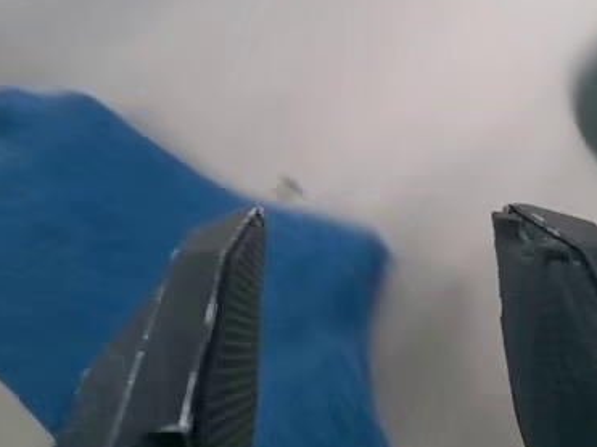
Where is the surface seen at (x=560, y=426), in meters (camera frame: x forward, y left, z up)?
(0.071, -0.029, -0.023)

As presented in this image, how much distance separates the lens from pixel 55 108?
20.3 cm

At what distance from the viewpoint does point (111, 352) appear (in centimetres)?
6.7

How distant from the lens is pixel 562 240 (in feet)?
0.251

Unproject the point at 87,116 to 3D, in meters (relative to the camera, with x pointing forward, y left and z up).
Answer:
(0.202, 0.067, 0.034)

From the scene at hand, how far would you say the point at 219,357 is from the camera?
0.068m

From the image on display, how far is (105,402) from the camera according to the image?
63mm

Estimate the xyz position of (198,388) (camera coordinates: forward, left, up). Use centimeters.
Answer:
(6.3, 1.0, -1.6)

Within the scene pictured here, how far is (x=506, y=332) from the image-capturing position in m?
0.094

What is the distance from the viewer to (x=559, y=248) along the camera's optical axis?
0.249 ft

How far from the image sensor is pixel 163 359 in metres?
0.065

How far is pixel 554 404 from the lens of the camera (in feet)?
0.241
